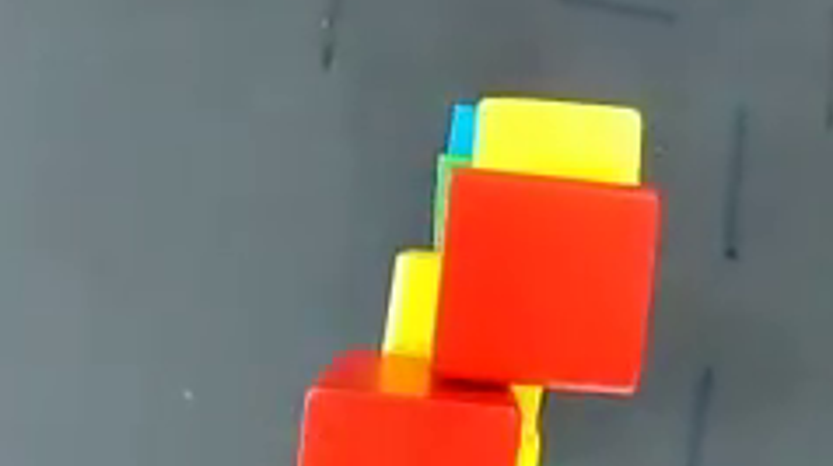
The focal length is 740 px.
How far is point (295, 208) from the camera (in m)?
0.224
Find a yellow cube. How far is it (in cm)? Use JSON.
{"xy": [547, 138], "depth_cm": 13.0}
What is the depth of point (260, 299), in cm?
22.5
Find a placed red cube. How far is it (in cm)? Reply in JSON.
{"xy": [547, 254], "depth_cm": 10.2}
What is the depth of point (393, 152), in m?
0.222
